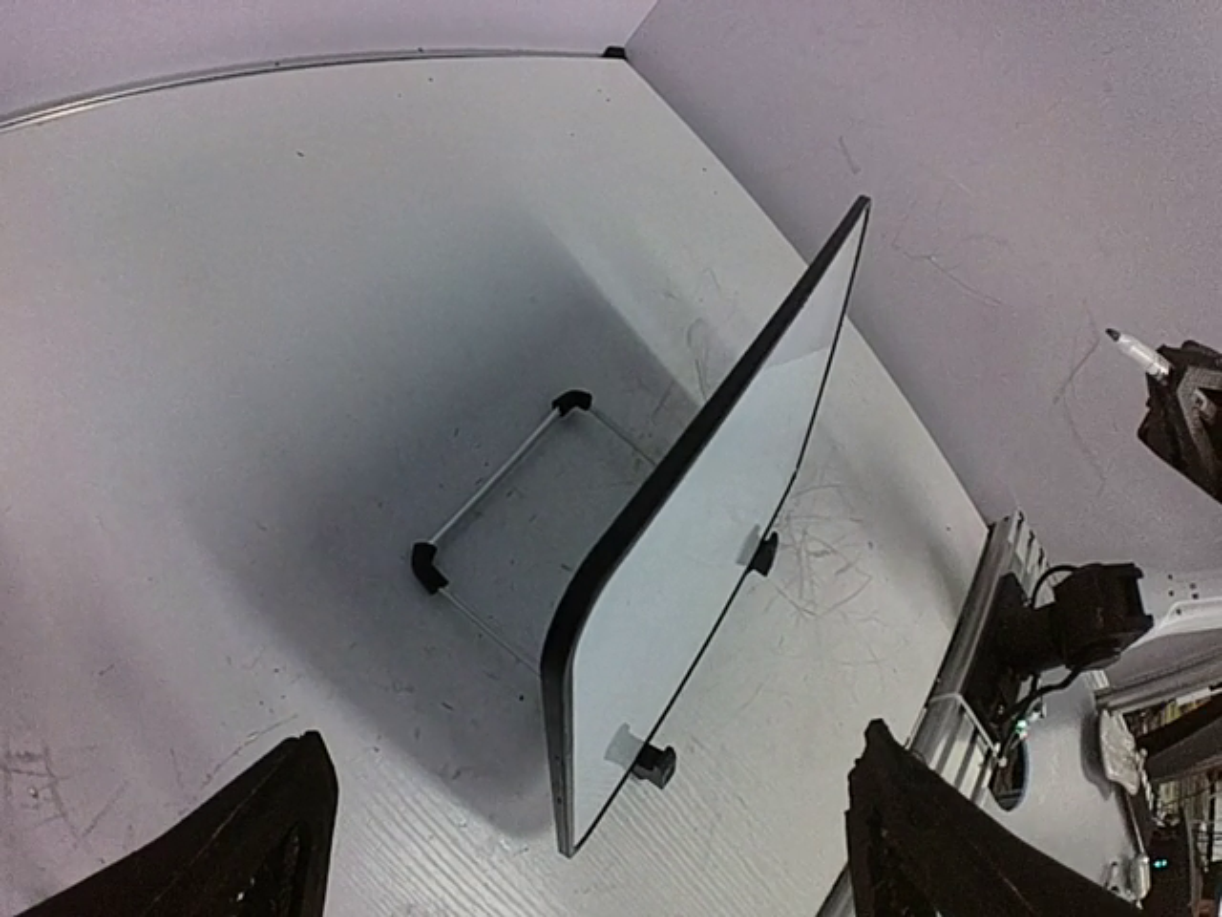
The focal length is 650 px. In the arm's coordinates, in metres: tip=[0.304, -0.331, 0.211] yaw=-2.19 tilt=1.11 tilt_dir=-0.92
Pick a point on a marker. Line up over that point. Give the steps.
Marker: at (1152, 362)
Where the gripper would land: (348, 791)
Offset right in the image ≈ 0.229 m
Offset up in the image ≈ 0.137 m
Image right, in the arm's axes = (cos(yaw), sin(yaw)) = (cos(-2.19), sin(-2.19)) = (-0.580, -0.814)
Image up, in the arm's axes = (-sin(yaw), cos(yaw)) = (0.814, -0.580)
Move = offset right × image right + offset up × image up = 0.229 × (-0.580, -0.814) + 0.137 × (0.814, -0.580) = (-0.021, -0.266) m
Target = tip + move = (0.304, -0.331) + (-0.021, -0.266) = (0.283, -0.597) m
Length of the move = √((-0.021)² + (-0.266)²) = 0.267 m
Lined up already (within 0.02 m)? 0.267 ≥ 0.02, so no
